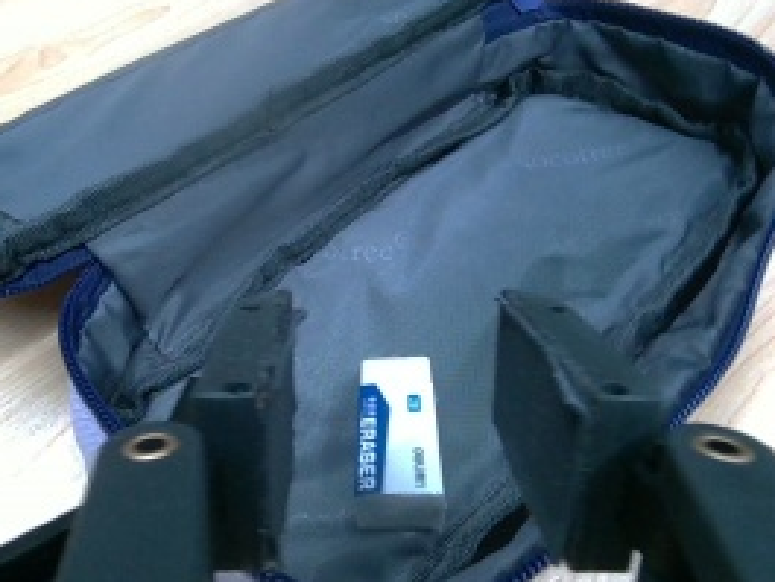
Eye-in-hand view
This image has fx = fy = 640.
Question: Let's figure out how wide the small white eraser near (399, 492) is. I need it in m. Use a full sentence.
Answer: In reality, the small white eraser near (399, 492) is 0.017 m wide.

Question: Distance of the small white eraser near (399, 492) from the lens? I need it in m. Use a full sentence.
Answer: From where the picture was taken, the small white eraser near (399, 492) is about 0.132 m away.

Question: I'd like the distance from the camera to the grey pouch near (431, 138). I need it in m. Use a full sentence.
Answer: In this image, the depth of the grey pouch near (431, 138) is roughly 0.221 m.

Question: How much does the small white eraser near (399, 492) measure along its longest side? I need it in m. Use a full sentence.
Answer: From one end to the other, the small white eraser near (399, 492) is roughly 0.040 m.

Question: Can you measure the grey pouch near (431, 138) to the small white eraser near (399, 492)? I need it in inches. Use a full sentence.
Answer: The grey pouch near (431, 138) and the small white eraser near (399, 492) are 5.3 in apart.

